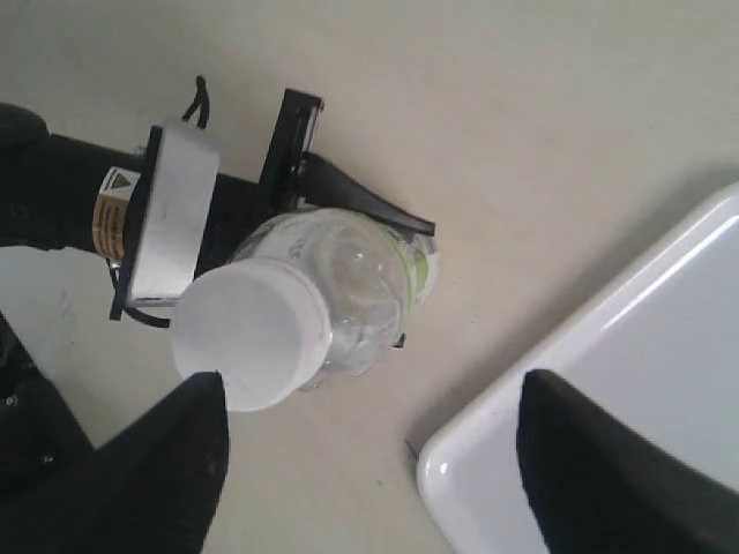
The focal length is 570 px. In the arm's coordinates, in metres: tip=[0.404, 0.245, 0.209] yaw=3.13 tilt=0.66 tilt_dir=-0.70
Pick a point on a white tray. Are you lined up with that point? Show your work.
White tray: at (650, 349)
Going straight down, the gripper lands at: (573, 333)
Error right in the picture ≈ 0.038 m
Error up in the picture ≈ -0.006 m
Picture right, in the arm's axes = (cos(yaw), sin(yaw)) = (cos(3.13), sin(3.13)) = (-1.000, 0.012)
Picture up, in the arm's axes = (-sin(yaw), cos(yaw)) = (-0.012, -1.000)
Move = error right × picture right + error up × picture up = 0.038 × (-1.000, 0.012) + (-0.006) × (-0.012, -1.000) = (-0.038, 0.006) m
Target = tip + move = (0.404, 0.245) + (-0.038, 0.006) = (0.366, 0.251) m
Length of the move = √((-0.038)² + 0.006²) = 0.038 m
Lined up (within 0.02 m)? 0.038 ≥ 0.02, so no
